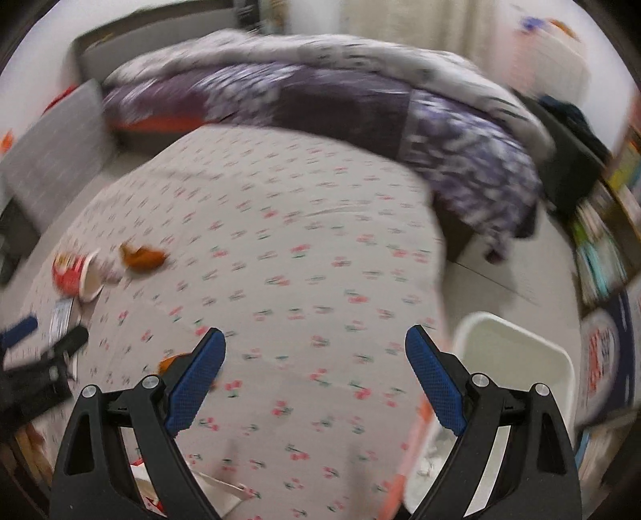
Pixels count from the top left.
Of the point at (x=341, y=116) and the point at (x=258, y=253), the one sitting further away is the point at (x=341, y=116).
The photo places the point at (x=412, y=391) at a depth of 7.1 inches.
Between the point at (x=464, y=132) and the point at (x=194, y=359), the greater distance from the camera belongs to the point at (x=464, y=132).
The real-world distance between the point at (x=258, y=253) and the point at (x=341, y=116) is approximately 12.0 inches.
